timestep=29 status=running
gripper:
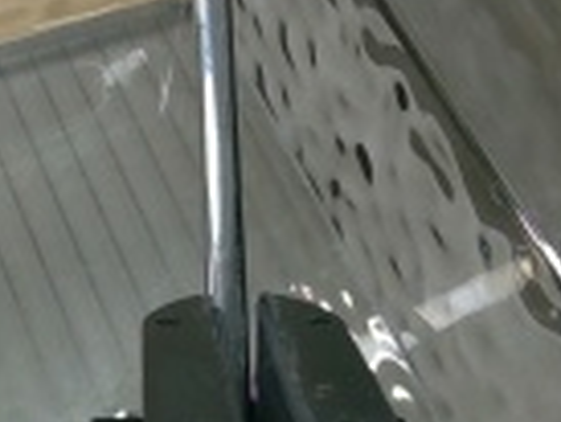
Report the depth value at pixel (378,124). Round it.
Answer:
0.21 m
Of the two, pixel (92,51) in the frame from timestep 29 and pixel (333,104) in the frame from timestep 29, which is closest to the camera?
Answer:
pixel (333,104) in the frame from timestep 29
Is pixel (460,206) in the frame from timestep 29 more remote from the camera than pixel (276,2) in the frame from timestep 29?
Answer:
no
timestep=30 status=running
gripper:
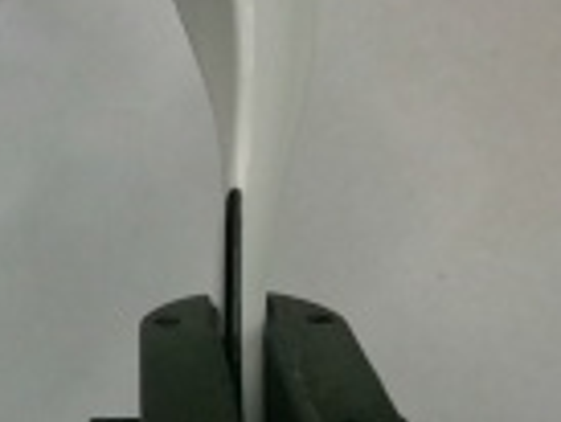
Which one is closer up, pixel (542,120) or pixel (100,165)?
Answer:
pixel (100,165)
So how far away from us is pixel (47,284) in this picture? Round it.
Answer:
0.16 m
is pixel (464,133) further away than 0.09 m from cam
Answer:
yes
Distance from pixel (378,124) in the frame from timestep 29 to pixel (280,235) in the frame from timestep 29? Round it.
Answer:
0.05 m
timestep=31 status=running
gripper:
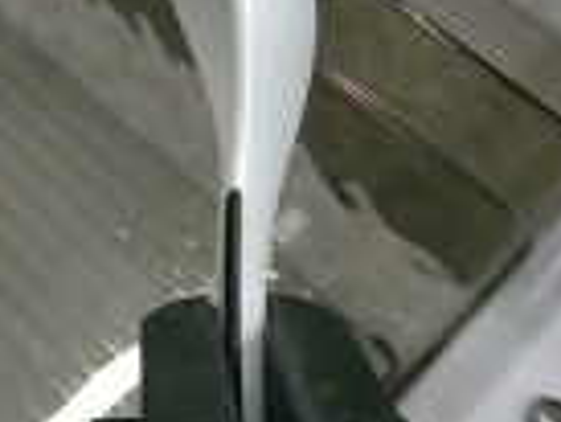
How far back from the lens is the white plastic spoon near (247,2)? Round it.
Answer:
0.09 m
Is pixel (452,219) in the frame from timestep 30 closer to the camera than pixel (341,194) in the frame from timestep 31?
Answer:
yes
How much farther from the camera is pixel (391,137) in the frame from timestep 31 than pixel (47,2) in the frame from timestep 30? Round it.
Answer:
0.06 m
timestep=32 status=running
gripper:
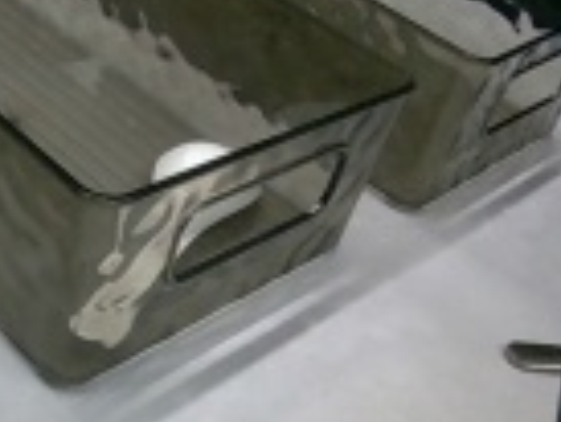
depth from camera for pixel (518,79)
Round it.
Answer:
0.41 m
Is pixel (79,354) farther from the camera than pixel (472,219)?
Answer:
no
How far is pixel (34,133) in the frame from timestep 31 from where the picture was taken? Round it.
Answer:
0.30 m
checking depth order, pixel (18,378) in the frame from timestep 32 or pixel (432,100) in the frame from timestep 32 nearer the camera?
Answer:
pixel (18,378) in the frame from timestep 32
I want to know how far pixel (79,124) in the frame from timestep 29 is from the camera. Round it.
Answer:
0.26 m
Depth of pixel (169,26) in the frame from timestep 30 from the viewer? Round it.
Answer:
0.19 m
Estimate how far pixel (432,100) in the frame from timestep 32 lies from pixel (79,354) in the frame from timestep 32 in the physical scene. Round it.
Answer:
0.19 m
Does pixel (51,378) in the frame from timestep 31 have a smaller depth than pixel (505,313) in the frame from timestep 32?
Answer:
yes
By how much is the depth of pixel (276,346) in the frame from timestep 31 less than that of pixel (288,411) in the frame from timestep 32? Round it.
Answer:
0.21 m
